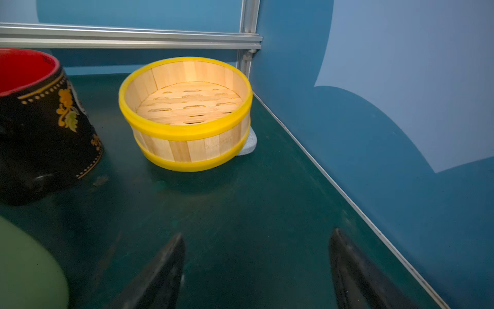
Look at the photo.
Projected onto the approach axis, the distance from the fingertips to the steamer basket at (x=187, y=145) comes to 0.108 metres.
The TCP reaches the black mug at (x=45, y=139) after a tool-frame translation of 0.200 metres to the left, 0.016 metres up and 0.090 metres forward.
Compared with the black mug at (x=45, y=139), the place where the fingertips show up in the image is lower.
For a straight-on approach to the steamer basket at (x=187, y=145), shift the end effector 0.068 metres to the left and 0.002 metres up.
